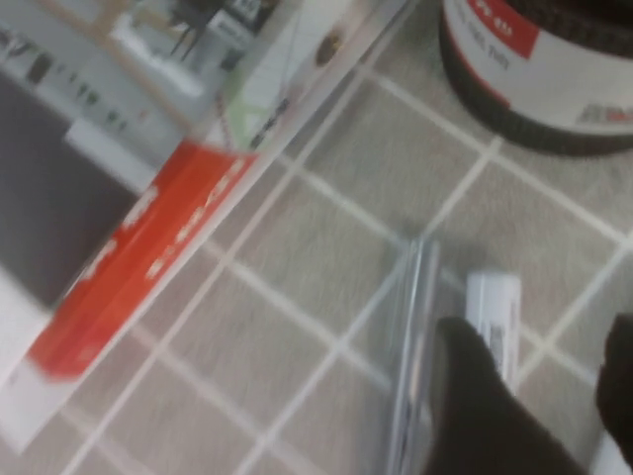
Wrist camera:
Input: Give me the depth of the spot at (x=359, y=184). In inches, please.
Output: 7.9
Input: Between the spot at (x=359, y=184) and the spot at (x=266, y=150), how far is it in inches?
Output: 1.3
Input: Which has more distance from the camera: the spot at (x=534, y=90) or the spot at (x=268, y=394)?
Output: spot at (x=268, y=394)
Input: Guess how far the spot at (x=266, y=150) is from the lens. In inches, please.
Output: 8.1
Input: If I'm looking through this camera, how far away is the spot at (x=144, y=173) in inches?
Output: 7.7
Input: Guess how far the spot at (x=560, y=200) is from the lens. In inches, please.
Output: 7.4
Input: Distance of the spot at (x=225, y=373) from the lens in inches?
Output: 8.1
